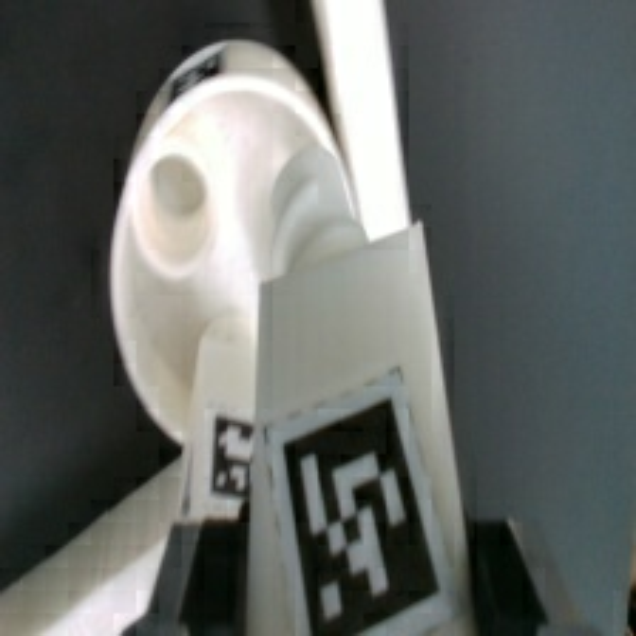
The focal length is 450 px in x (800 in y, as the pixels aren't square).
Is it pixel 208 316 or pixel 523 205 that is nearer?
pixel 208 316

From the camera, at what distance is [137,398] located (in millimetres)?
225

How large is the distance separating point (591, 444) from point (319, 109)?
0.805 feet

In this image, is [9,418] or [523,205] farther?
[523,205]

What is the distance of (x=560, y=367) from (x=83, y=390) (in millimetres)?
273

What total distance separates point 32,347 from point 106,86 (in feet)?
0.259

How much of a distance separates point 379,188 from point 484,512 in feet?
0.599

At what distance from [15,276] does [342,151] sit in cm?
14.4

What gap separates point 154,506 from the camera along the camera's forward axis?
231 mm

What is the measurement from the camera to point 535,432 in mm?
296

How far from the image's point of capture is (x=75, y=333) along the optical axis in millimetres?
208

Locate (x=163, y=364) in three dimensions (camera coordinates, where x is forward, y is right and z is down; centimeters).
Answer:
(21.0, -7.4, 1.4)

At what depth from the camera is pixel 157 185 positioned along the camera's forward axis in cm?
18.8

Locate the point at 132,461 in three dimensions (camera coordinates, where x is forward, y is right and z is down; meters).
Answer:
(0.234, -0.099, 0.043)

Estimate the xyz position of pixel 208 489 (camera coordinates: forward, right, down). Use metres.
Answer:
(0.164, -0.042, 0.036)

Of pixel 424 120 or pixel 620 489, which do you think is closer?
pixel 424 120

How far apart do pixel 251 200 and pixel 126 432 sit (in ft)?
0.318

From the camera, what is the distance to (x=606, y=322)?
0.281m

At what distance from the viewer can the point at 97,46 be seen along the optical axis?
0.581ft

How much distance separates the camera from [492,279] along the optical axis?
25.2 cm

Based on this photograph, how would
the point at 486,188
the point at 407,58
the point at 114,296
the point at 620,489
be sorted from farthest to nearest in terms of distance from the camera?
the point at 620,489
the point at 486,188
the point at 407,58
the point at 114,296

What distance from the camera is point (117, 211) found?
0.197 meters

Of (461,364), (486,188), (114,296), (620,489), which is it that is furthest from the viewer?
(620,489)
